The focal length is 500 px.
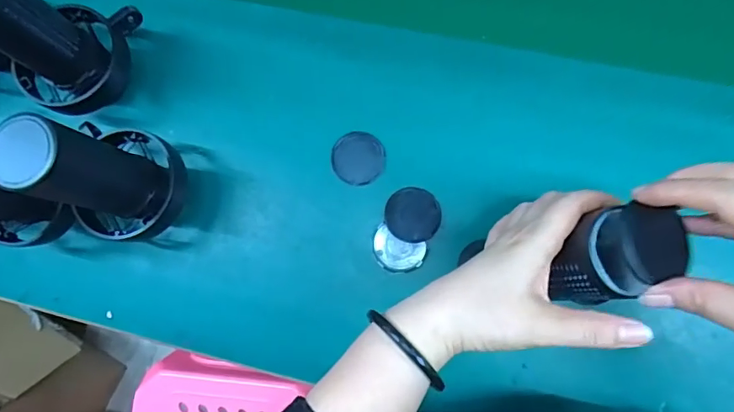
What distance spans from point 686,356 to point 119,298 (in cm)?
52.5

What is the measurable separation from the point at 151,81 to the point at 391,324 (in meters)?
0.383

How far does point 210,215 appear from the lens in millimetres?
488

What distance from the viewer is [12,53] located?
0.405 metres

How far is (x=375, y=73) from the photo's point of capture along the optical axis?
49.1cm

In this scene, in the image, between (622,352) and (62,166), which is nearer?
(62,166)

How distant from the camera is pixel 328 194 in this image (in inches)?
18.78

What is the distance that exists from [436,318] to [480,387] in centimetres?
18.6

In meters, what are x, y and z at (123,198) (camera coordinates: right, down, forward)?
(-0.210, -0.007, 0.429)

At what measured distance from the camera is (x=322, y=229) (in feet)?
1.551

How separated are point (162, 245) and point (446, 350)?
329mm

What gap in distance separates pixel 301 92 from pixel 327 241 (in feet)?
0.502

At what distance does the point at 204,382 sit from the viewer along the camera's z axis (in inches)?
29.57

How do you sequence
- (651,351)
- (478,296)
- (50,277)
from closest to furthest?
(478,296), (651,351), (50,277)

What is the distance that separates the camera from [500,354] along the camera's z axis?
444 millimetres

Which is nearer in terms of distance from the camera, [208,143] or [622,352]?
[622,352]

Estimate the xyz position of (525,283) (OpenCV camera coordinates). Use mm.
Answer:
(89, 44, 279)

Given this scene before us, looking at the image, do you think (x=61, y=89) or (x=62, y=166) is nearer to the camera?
(x=62, y=166)

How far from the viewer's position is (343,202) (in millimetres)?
474

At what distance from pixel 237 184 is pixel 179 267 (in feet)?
0.324

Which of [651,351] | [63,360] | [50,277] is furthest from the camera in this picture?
[63,360]

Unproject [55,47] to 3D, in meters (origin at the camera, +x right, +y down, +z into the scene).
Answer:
(-0.264, -0.135, 0.422)

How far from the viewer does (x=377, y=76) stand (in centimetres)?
48.9
